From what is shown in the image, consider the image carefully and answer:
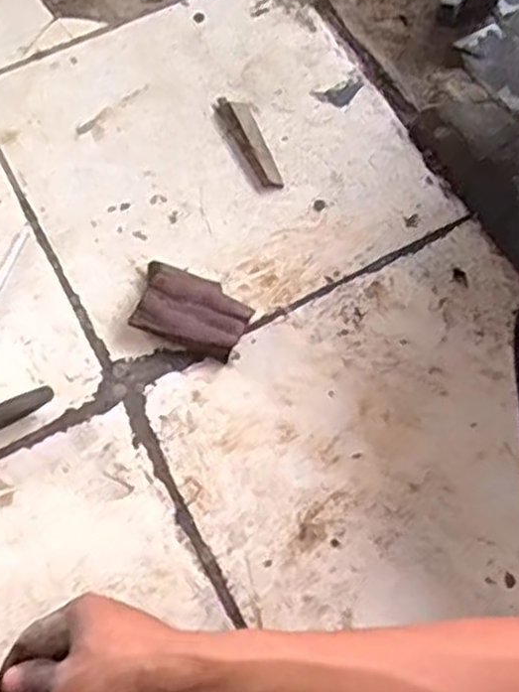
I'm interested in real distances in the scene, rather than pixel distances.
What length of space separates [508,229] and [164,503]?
421mm

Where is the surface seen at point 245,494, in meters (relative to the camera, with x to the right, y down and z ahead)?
(-0.012, 0.130, 0.695)

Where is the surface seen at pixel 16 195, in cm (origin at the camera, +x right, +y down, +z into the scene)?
(-25.0, -15.5, 79.8)

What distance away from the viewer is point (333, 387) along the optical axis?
0.730 metres

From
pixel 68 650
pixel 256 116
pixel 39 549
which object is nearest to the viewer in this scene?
pixel 68 650

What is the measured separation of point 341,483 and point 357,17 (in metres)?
0.544

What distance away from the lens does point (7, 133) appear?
2.699ft

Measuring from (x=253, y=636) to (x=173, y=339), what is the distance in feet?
1.149

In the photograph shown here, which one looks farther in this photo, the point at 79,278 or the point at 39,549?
the point at 79,278

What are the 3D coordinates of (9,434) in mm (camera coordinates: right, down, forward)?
(-224, 79, 709)

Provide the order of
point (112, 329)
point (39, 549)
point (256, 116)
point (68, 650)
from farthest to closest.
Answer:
point (256, 116), point (112, 329), point (39, 549), point (68, 650)

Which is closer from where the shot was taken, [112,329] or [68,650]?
[68,650]

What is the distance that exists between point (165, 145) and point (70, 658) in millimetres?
524

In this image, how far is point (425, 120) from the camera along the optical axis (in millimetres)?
820

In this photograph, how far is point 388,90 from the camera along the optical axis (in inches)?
33.27

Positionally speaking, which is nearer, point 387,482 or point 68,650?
point 68,650

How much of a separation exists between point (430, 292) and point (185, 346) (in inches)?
9.69

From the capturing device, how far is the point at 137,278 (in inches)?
30.20

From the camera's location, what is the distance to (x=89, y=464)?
2.311 feet

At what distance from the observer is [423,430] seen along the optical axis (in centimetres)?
72.0

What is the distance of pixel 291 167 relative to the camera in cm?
81.2

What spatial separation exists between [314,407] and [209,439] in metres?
0.099

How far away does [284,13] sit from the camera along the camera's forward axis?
2.906 ft
